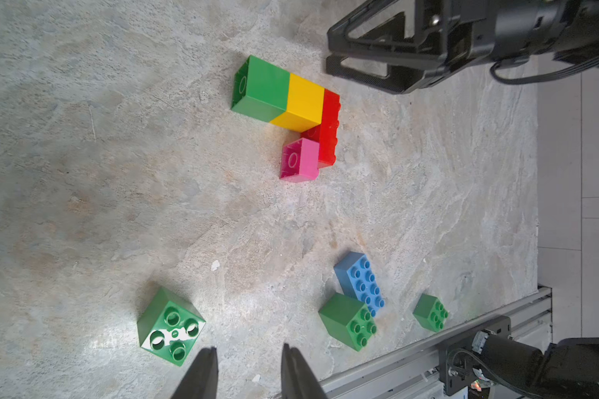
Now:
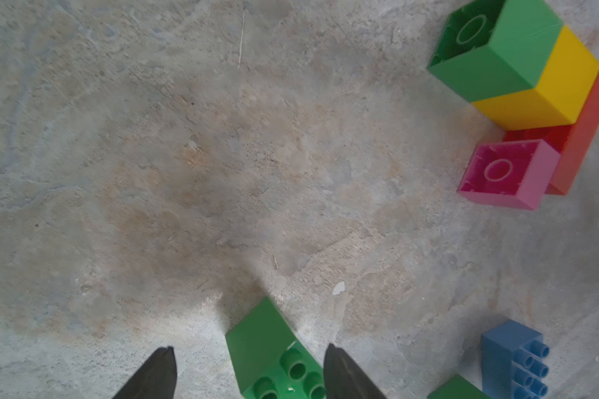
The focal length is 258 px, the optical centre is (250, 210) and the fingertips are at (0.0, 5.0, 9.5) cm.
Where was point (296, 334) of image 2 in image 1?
[192, 306]
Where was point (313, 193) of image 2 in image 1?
[175, 207]
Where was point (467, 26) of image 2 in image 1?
[241, 83]
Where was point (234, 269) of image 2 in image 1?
[130, 274]
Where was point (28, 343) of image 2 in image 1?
out of view
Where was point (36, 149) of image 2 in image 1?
out of view
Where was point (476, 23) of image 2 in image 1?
[244, 81]
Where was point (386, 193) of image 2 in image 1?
[229, 193]
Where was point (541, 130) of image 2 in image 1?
[312, 129]
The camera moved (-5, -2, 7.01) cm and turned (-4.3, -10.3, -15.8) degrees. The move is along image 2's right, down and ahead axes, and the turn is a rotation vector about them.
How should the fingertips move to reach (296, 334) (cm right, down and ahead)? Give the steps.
In image 1: (192, 306)
Lens distortion: small
Corrected for the turn = (192, 306) rotated by (4.3, 10.3, 15.8) degrees = (220, 270)
Parallax in x = 220 - 296 = -76 px
Pixels from centre = 220 - 250 = -30 px
Depth = (focal length * move right - pixels from centre * move ahead) / parallax = (258 * (-5) - (-30) * 7.01) / (-76) = (-1290 - (-210.3)) / (-76) = -1079.7 / (-76) = 14.2 cm
Right of the camera: about 2.6 cm
Down from the camera: about 6.4 cm
Offset = (right, down, depth) - fingertips = (2.6, 6.4, 14.2) - (0.0, 5.0, 9.5) = (2.6, 1.4, 4.7) cm
If I closed now, would that point be between the fingertips? no
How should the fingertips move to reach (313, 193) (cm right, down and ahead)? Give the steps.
In image 1: (175, 207)
Lens distortion: small
Corrected for the turn = (175, 207) rotated by (4.3, 10.3, 15.8) degrees = (229, 175)
Parallax in x = 229 - 313 = -84 px
Pixels from centre = 229 - 250 = -21 px
Depth = (focal length * move right - pixels from centre * move ahead) / parallax = (258 * (-5) - (-21) * 7.01) / (-84) = (-1290 - (-147.21)) / (-84) = -1142.79 / (-84) = 13.6 cm
Right of the camera = (x - centre x) * depth / focal length = (313 - 250) * 13.6 / 258 = 3.3 cm
Down from the camera = (y - centre y) * depth / focal length = (193 - 210) * 13.6 / 258 = -0.9 cm
Offset = (right, down, depth) - fingertips = (3.3, -0.9, 13.6) - (0.0, 5.0, 9.5) = (3.3, -5.9, 4.1) cm
If I closed now, would that point be between the fingertips? no
